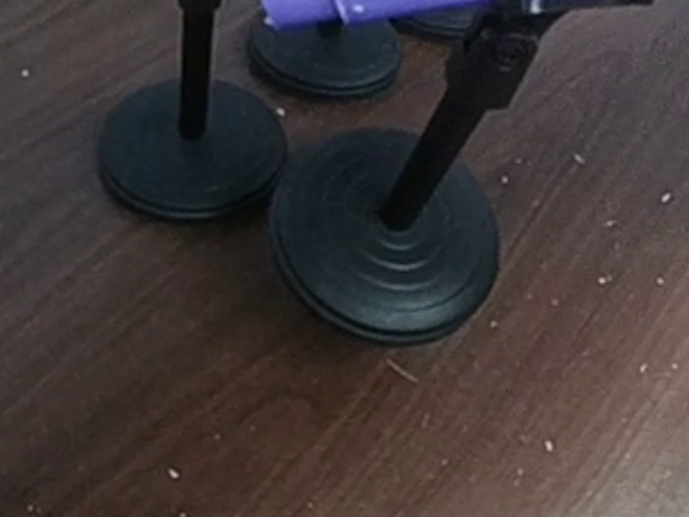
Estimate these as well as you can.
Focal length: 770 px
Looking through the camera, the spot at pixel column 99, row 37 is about 52cm away.
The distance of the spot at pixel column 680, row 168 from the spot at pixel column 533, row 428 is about 26cm.
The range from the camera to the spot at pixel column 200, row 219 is 43cm.
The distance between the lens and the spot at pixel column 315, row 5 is 20cm.
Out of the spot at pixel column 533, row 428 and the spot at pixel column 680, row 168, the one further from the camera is the spot at pixel column 680, row 168.
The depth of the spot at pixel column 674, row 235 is 50cm.
